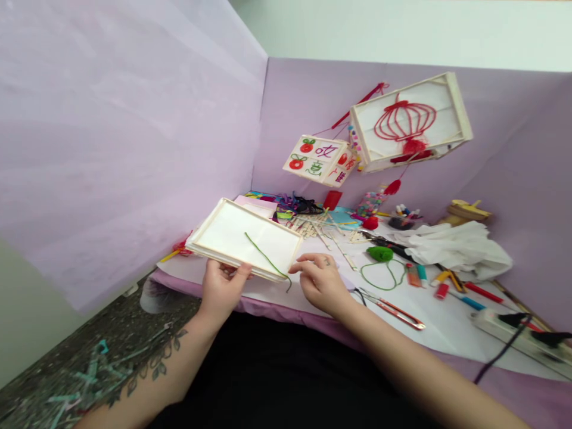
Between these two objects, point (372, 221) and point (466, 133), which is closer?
point (466, 133)

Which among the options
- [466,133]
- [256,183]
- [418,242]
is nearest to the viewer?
[466,133]

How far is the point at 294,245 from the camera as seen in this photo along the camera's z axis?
39.0 centimetres

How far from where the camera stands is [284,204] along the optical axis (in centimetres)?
74.2

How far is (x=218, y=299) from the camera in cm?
26.5

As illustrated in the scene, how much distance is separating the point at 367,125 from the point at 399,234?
48.2 cm

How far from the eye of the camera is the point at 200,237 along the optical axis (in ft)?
0.94

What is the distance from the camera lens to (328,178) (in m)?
0.58

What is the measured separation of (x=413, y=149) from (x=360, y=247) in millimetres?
354

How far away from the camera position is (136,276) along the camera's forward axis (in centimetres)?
31.6

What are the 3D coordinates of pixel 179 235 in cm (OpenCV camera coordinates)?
(-24.7, 6.4, 40.7)

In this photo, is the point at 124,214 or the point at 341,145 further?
the point at 341,145

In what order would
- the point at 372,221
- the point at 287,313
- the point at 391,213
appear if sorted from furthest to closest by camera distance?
the point at 391,213 → the point at 372,221 → the point at 287,313

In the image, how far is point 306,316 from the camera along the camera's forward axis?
1.134 feet

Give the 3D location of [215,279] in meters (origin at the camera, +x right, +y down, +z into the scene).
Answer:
(-0.112, 0.135, 0.281)

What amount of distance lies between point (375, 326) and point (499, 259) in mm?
453

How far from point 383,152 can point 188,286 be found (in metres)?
0.60

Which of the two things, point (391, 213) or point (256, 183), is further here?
point (256, 183)

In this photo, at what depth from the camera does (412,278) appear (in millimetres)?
489

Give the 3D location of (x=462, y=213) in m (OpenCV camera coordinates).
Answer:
(0.502, -0.005, 0.606)

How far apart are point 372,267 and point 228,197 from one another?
0.52 m

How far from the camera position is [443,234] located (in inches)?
23.78

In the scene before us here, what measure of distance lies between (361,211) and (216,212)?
63.8 centimetres
